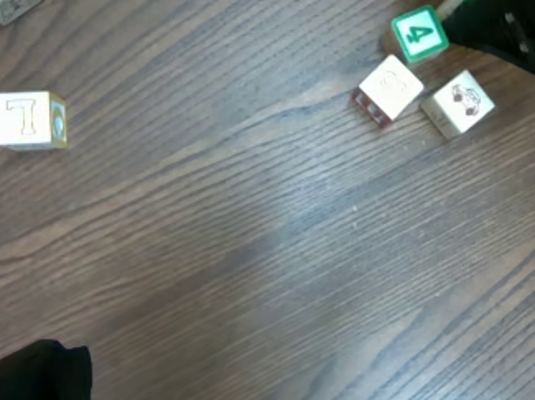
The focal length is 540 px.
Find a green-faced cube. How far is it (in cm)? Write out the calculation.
Position in the image: (420, 35)
Edges: (410, 11), (429, 57)
Size in the image = sqrt((429 - 410)**2 + (57 - 11)**2) = 50 px
True size ~ 3.1 cm
Depth = focal length * true size / size in the image = 540 * 3.1 / 50 = 33.5 cm
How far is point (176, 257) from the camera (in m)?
0.337
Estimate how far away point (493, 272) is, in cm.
36.5
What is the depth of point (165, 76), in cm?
34.3
